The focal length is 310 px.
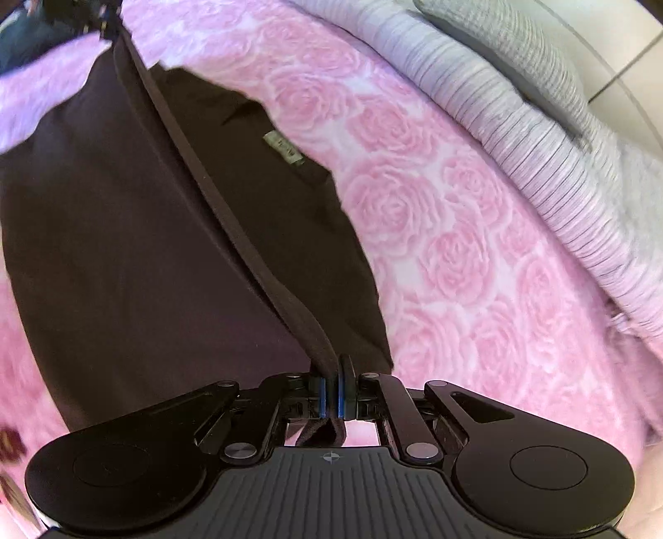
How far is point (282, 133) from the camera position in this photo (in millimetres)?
316

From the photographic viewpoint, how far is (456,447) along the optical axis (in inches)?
2.47

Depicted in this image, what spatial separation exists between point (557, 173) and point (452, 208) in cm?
16.5

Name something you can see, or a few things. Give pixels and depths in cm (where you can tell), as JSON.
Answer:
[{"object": "grey knit pillow", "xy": [497, 37]}, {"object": "small neck label", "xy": [283, 148]}, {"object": "grey striped quilt", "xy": [538, 157], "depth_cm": 29.8}, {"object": "pink bedspread", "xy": [456, 257], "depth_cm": 31.5}]

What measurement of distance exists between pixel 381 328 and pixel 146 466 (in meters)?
0.246

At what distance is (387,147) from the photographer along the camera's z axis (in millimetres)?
333

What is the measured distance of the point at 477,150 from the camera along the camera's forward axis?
359mm

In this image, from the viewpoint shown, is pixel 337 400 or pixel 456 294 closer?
pixel 337 400

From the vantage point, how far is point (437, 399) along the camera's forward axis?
0.262 ft

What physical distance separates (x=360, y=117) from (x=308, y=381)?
342mm

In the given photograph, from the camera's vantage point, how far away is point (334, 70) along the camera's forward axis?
0.350 m

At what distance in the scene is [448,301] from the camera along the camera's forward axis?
299 mm

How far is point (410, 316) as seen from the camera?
285 millimetres

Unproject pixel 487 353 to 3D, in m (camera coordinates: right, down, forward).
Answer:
(0.178, 0.069, 0.294)

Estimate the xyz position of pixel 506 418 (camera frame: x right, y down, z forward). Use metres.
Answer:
(0.050, 0.035, 0.067)

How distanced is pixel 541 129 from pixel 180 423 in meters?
0.456

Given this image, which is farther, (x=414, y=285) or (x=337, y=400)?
(x=414, y=285)

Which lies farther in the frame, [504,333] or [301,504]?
[504,333]
